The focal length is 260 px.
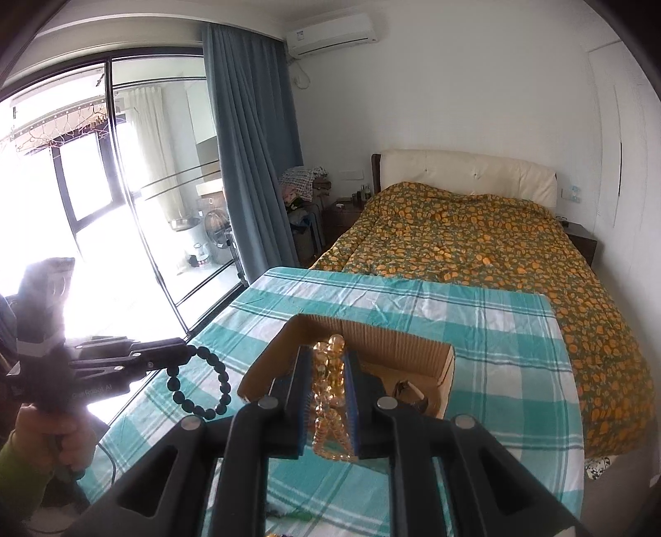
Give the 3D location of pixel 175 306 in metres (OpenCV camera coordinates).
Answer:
(-1.112, 0.258, 1.566)

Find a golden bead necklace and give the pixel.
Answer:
(329, 389)

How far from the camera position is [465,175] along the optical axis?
70.51 inches

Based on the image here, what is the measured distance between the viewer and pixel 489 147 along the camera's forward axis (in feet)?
5.597

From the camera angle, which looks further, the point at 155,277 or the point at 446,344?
the point at 155,277

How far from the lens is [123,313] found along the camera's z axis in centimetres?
193.3

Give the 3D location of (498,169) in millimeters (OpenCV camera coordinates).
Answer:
(1385, -846, 1648)

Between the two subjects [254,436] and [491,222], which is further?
[491,222]

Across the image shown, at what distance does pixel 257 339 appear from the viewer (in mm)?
546

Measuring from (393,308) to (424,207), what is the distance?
4.789 ft

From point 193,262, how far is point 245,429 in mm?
3241

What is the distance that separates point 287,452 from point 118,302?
297.2 centimetres

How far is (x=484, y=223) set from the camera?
62.63 inches

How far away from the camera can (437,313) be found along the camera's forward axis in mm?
538

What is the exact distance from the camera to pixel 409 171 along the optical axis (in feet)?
6.580

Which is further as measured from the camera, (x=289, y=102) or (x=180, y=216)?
(x=180, y=216)

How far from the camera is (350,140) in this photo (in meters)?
2.236

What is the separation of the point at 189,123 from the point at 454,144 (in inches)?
108.44
